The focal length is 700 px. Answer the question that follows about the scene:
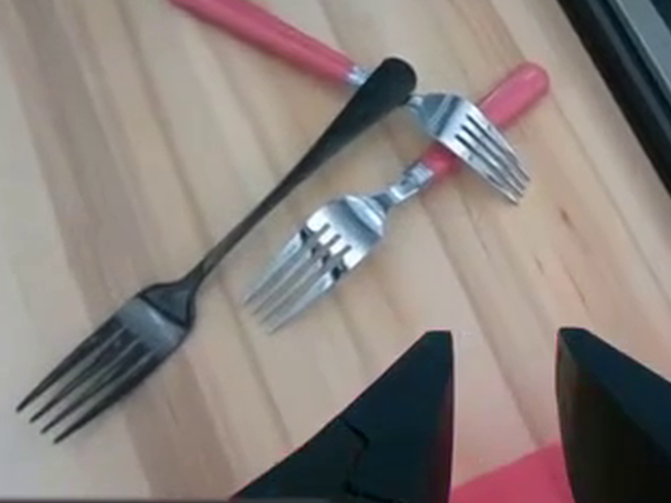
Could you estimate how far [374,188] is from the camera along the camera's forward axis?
1.043 ft

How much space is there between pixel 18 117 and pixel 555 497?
0.884 feet

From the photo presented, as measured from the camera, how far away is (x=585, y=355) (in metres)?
0.089

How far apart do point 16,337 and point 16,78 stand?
109 mm

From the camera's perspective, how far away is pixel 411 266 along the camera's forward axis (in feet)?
1.011

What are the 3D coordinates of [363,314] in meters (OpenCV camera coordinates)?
(0.013, 0.026, 0.297)

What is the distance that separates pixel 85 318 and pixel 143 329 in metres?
0.022

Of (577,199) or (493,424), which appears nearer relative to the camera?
(493,424)

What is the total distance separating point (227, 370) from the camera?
282 millimetres

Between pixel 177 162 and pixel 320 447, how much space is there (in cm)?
25.4

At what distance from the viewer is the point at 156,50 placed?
0.325 meters

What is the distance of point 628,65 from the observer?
346 mm

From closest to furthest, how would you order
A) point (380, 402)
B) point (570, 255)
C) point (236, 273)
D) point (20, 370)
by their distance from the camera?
point (380, 402)
point (20, 370)
point (236, 273)
point (570, 255)

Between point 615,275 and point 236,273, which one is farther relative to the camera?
point 615,275

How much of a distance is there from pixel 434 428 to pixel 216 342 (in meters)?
0.219

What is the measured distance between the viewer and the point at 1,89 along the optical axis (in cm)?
30.7

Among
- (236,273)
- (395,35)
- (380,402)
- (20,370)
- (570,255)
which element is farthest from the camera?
(395,35)

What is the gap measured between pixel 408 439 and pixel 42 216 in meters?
0.254

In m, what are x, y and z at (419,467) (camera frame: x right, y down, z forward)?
(0.008, 0.020, 0.065)

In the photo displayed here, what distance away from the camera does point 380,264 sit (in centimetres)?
30.6

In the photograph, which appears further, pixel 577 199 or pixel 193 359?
pixel 577 199

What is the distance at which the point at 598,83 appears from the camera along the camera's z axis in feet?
1.186

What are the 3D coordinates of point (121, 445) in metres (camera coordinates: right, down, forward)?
(-0.075, 0.070, 0.267)
